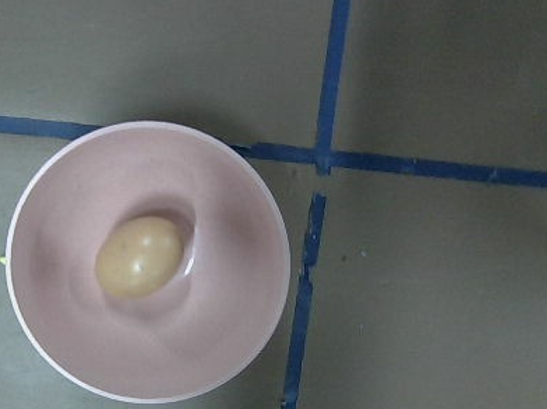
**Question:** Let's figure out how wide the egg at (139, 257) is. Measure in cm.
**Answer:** 5.1 centimetres

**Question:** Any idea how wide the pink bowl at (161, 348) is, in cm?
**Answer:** Just about 14.8 centimetres.

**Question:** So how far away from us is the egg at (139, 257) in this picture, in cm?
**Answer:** 38.5 centimetres from the camera.

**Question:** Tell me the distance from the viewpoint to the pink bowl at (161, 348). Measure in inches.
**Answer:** I'd estimate 15.5 inches.

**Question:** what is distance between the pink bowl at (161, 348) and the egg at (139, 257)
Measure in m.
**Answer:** Roughly 0.057 metres in a straight line.

